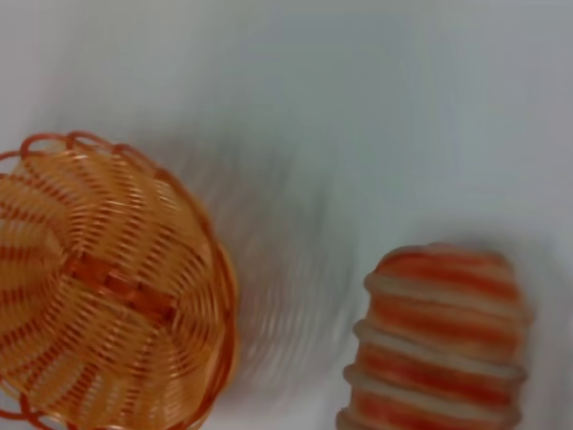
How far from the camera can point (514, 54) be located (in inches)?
10.08

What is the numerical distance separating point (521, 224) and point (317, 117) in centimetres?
11.3

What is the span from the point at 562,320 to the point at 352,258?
92 mm

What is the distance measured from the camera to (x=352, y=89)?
0.955 ft

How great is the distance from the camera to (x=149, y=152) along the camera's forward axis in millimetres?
347

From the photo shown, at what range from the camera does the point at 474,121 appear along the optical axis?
0.850 ft

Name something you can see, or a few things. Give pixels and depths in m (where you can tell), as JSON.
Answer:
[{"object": "basket", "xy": [92, 287], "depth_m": 0.312}, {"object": "bread", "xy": [439, 355]}]

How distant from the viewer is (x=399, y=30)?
0.934ft

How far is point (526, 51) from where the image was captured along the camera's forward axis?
9.99 inches

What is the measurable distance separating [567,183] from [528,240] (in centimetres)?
2.8

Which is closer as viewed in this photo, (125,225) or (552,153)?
(552,153)

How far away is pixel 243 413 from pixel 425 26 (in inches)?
8.25

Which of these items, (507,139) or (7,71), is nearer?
(507,139)

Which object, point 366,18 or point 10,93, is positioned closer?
point 366,18

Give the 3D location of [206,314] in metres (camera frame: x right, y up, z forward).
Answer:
(-0.040, -0.049, 0.286)

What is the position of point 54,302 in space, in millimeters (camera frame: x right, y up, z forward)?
(-126, -48, 318)

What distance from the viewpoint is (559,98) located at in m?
0.244

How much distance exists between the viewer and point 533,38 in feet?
0.832
